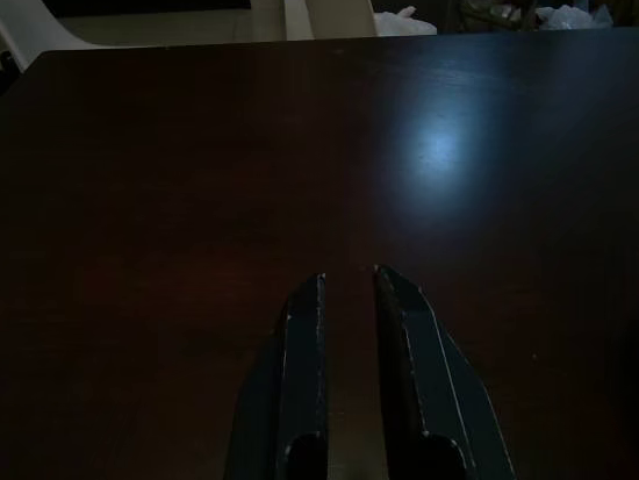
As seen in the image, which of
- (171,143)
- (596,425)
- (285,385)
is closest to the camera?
(285,385)

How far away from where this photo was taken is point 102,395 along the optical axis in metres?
0.19

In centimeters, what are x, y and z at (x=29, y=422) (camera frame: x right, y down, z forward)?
(-11.5, 7.2, 18.4)

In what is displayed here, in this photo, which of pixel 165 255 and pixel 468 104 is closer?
pixel 165 255

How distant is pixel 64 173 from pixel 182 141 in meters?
0.08

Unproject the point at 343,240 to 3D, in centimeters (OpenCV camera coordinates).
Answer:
(1.3, 0.0, 25.3)

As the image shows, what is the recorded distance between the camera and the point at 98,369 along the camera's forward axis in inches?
7.88

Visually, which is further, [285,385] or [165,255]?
[165,255]

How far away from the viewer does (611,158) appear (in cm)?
30.4

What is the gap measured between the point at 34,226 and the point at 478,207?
253 mm

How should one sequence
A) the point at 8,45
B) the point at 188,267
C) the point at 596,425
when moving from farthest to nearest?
the point at 8,45
the point at 188,267
the point at 596,425

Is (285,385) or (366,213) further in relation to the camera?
(366,213)

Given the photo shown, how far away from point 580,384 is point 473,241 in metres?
0.09

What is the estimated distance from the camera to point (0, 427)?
0.18 metres

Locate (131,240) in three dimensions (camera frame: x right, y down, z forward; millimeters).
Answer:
(-103, 0, 254)

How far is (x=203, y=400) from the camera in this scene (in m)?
0.19

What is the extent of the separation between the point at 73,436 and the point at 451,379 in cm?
16.7

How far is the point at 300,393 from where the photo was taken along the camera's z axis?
0.232 ft

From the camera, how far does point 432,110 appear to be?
0.34 m

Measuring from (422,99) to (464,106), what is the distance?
0.03 m

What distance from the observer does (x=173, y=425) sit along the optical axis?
0.602 feet

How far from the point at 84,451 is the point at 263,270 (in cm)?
10.8

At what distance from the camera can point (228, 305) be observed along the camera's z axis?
0.731 feet
